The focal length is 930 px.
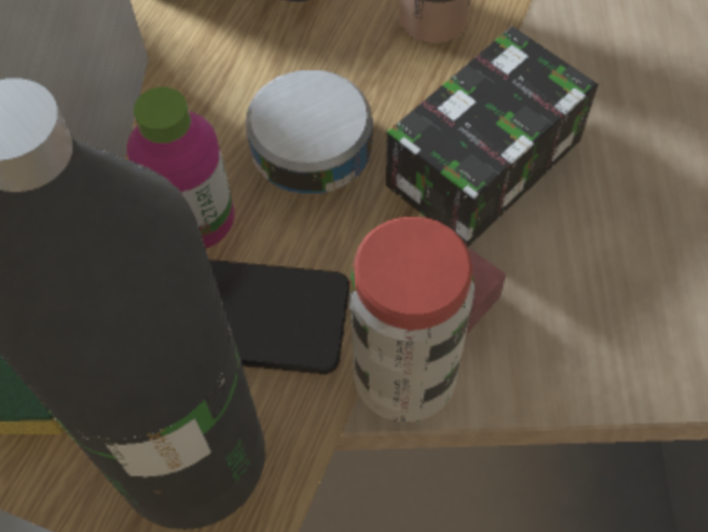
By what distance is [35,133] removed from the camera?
0.907 ft

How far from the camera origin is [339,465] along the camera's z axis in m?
1.501

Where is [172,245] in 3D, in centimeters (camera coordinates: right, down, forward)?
(-6.4, -0.7, 33.3)

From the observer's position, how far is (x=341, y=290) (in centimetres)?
59.3

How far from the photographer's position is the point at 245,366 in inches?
22.61

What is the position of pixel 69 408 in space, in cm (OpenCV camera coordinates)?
(-11.1, 5.6, 36.6)

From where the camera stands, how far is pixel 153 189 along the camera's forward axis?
0.336 metres

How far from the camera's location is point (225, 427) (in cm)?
44.1

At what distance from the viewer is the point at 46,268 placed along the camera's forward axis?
305mm

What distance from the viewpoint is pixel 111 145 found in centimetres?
62.6

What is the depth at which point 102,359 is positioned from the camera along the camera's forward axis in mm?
327
